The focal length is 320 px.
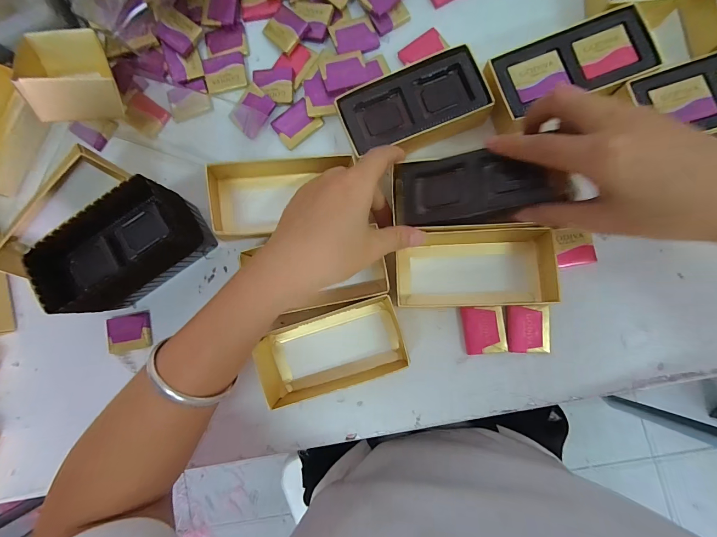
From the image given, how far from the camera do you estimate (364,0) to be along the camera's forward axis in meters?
0.291

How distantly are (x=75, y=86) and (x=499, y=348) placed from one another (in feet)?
1.305

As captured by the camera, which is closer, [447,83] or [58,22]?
[447,83]

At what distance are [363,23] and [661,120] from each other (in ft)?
0.805

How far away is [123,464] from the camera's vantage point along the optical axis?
0.193 metres

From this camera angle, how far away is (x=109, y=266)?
0.254 meters

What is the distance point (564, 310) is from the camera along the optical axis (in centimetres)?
26.3

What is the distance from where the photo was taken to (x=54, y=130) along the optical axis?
327mm

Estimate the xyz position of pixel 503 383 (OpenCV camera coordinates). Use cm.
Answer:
(11.8, 9.4, 26.6)

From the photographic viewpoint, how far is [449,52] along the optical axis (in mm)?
261

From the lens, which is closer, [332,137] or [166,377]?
[166,377]

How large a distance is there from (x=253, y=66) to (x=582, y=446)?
1205 mm

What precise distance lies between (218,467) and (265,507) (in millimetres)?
209

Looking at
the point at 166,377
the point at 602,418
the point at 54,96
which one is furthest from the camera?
the point at 602,418

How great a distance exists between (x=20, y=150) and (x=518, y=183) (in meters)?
0.448

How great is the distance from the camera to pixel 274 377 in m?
0.273

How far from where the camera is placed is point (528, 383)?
0.867 feet

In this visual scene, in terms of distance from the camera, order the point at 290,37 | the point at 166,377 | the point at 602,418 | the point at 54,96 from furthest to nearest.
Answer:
the point at 602,418
the point at 290,37
the point at 54,96
the point at 166,377

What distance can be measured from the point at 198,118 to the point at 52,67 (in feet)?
0.446

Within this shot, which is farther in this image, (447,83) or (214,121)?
(214,121)

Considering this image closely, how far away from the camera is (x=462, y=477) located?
280 millimetres

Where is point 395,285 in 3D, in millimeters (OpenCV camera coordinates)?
(28, 13, 249)

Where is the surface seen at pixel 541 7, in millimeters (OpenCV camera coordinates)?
(159, -228, 285)
